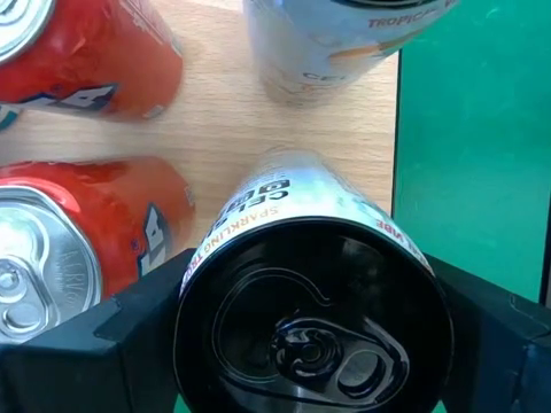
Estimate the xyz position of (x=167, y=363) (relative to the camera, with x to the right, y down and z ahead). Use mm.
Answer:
(-22, 32, 76)

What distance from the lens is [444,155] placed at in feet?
0.90

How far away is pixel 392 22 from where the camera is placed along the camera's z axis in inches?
3.07

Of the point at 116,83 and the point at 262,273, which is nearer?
the point at 262,273

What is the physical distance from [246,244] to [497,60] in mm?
275

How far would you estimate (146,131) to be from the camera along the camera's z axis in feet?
0.73

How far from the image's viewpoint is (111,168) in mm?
148

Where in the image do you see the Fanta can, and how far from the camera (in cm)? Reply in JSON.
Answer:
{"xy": [23, 264], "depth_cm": 10.5}

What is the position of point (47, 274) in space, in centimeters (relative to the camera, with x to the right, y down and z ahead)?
(-6.5, 2.0, 10.6)

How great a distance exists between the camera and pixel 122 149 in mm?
225

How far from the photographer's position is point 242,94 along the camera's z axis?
220 millimetres

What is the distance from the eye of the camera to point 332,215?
7.7 cm

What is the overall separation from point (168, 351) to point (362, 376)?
0.04 meters

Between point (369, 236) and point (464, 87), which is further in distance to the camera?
point (464, 87)

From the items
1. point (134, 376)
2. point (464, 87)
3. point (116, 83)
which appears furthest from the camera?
point (464, 87)

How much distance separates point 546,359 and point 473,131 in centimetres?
25.2

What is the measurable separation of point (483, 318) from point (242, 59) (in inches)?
7.54

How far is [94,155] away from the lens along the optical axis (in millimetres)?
226
